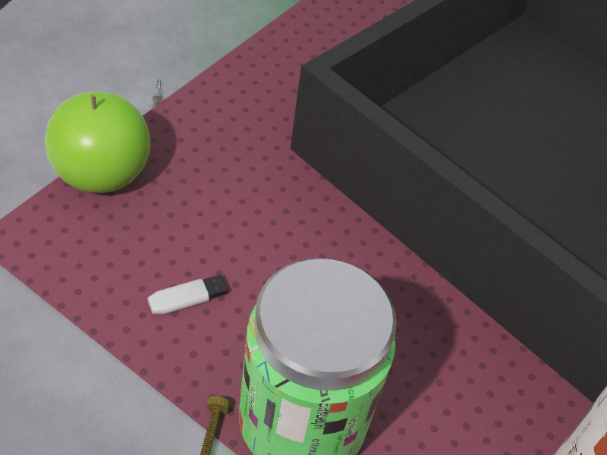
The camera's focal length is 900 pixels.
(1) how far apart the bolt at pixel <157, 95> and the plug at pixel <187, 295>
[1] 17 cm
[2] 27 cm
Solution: 1
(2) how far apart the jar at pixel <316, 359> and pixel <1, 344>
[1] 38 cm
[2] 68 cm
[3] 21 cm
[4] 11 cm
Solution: 3
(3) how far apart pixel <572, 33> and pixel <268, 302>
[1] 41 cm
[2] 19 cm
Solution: 1
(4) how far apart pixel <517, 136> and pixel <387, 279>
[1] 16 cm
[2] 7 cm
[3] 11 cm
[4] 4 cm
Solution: 1
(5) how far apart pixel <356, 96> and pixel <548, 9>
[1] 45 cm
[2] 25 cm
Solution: 2
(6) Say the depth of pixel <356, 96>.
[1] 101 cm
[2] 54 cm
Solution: 2
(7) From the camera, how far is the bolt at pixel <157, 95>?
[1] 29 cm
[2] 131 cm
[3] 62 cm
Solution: 3
